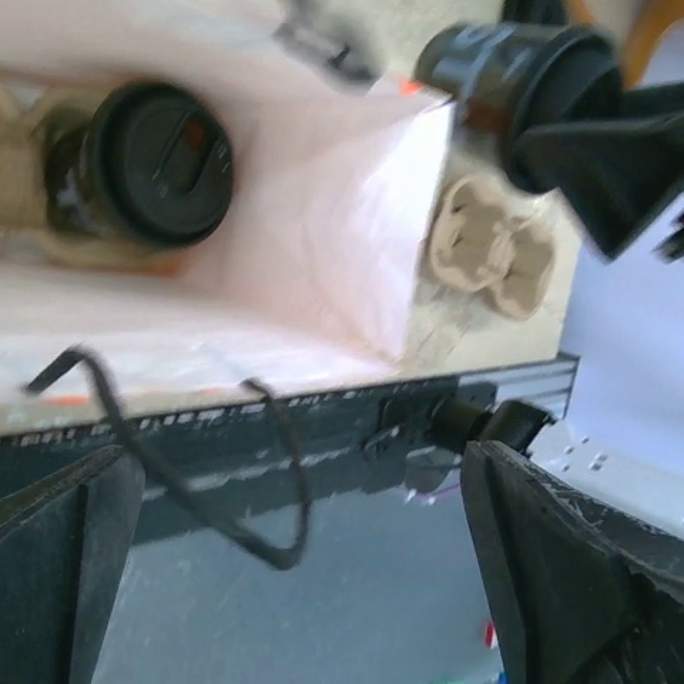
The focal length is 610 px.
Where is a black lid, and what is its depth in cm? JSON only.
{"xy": [157, 141], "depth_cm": 33.0}
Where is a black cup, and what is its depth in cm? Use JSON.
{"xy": [530, 74], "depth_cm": 29.9}
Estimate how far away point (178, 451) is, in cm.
51.9
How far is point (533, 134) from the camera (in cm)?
30.3
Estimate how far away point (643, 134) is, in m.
0.256
